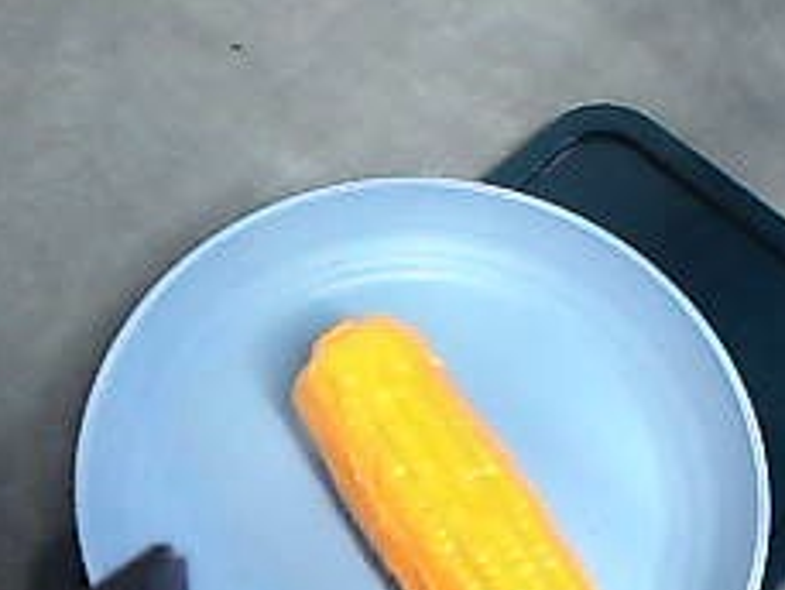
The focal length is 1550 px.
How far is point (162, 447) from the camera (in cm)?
46.9
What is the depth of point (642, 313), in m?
0.51
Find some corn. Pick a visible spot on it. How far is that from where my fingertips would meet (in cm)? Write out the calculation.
Where the fingertips would meet: at (566, 581), depth ~ 12.3 cm
Corn: at (440, 499), depth ~ 43.7 cm
Ahead = object depth - fingertip depth = 43.7 - 12.3 = 31.4 cm
Right of the fingertips ~ -3.3 cm
Down from the fingertips ~ 5.2 cm
Distance = sqrt(ahead**2 + right**2 + down**2) = sqrt(31.4**2 + (-3.3)**2 + 5.2**2) = 32.0 cm
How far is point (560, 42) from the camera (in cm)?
60.4
